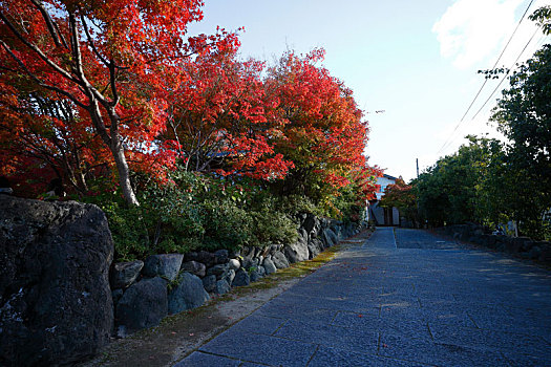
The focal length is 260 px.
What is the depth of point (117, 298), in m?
3.166
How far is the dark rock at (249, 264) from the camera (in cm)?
567.2
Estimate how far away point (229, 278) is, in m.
4.961
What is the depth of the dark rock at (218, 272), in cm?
466.4
